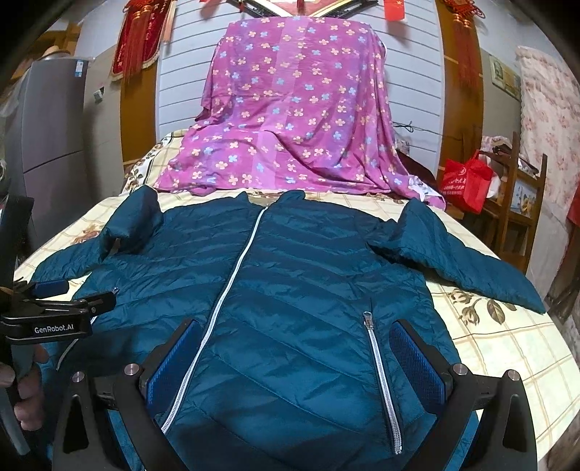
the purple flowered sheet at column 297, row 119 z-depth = 0.926 meters.
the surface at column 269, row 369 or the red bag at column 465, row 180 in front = The surface at column 269, row 369.
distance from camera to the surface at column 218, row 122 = 0.909 meters.
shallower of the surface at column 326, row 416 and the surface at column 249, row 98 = The surface at column 326, row 416.
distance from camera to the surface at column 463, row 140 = 0.931 meters.
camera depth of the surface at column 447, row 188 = 1.024 meters.
